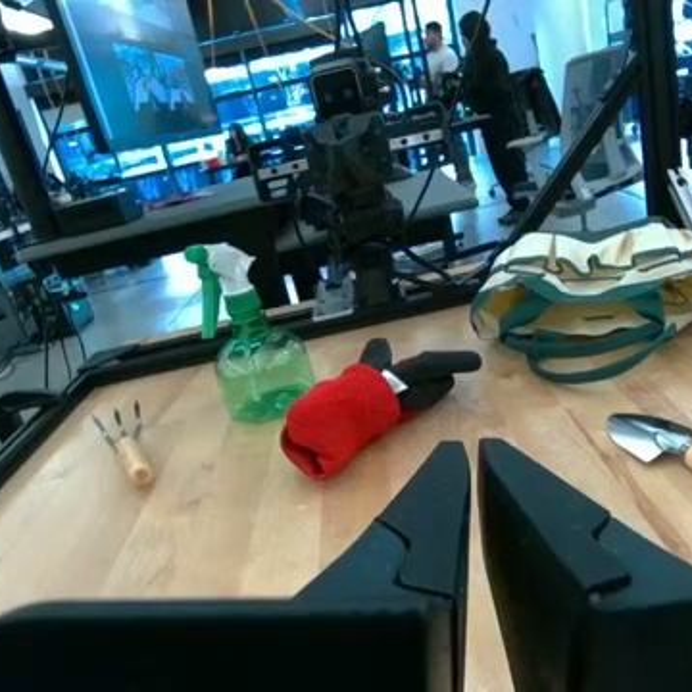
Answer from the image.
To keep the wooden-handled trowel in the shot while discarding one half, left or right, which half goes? left
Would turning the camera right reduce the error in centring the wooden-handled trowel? yes
